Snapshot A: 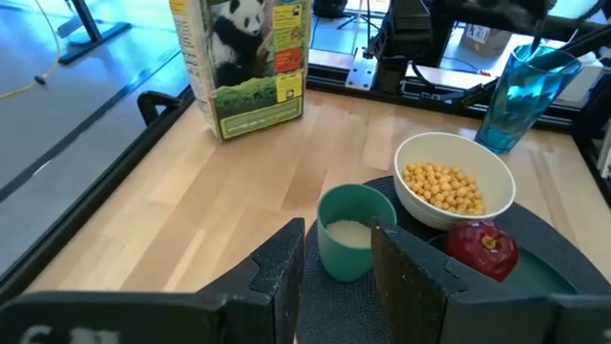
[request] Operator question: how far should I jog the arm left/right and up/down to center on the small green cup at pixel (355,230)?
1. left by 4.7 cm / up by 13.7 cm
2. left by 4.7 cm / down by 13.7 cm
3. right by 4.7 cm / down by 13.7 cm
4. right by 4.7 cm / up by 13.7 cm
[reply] 3.
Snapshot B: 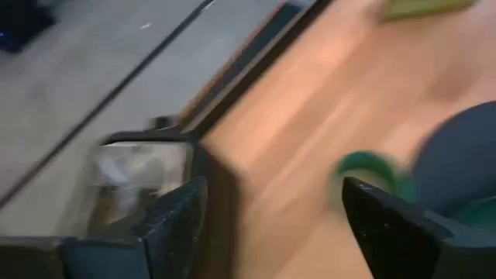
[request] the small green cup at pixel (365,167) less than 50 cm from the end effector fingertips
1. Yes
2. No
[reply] 1.
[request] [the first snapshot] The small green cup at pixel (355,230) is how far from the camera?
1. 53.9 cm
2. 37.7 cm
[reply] 2.
